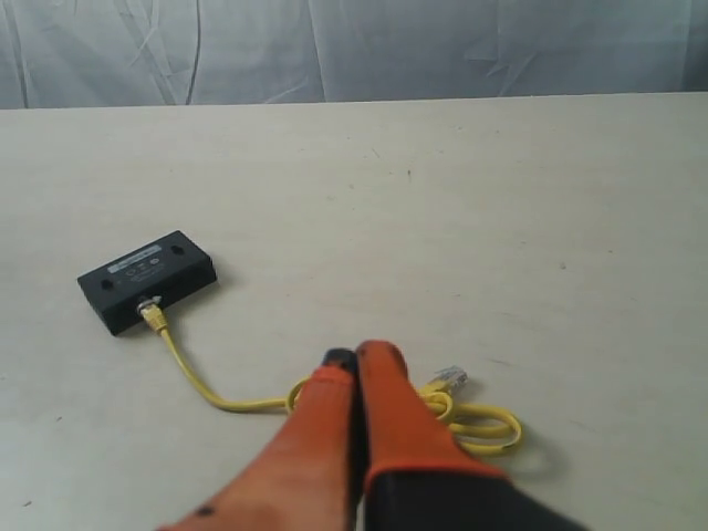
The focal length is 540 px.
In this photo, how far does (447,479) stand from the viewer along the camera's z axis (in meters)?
0.069

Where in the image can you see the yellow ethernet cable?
(194, 377)

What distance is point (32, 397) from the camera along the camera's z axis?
1.138 feet

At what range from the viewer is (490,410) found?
297mm

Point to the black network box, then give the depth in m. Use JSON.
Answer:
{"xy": [147, 280], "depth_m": 0.392}

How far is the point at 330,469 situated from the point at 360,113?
0.613 m

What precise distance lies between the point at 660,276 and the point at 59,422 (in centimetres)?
40.0

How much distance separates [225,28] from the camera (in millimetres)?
791

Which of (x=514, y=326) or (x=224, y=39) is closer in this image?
(x=514, y=326)

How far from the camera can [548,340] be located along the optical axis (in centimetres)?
34.2

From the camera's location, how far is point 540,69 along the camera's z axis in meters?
0.726

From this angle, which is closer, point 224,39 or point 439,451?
point 439,451

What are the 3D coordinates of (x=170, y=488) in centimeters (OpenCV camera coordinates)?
(-9.5, 12.9, 28.8)

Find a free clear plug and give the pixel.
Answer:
(448,382)

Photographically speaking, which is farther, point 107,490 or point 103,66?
point 103,66

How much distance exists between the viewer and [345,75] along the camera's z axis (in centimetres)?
79.1

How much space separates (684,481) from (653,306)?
123mm

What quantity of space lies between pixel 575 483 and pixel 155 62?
31.99 inches

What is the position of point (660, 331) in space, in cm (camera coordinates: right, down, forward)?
(19.0, 5.5, 33.9)

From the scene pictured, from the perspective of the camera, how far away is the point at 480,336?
1.147 feet
